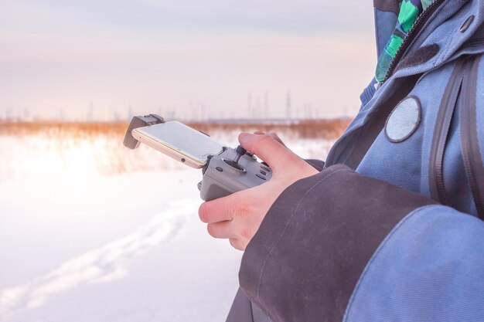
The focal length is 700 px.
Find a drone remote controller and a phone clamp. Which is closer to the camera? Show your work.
Drone remote controller: at (216, 165), depth: about 64.6 cm
Phone clamp: at (140, 123), depth: about 72.9 cm
Comparison: 64.6 < 72.9
Closer to the camera: drone remote controller
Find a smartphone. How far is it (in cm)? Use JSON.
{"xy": [178, 142], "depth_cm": 70.9}
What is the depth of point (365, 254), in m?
0.479
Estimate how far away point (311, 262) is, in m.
0.490
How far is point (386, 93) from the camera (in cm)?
60.2
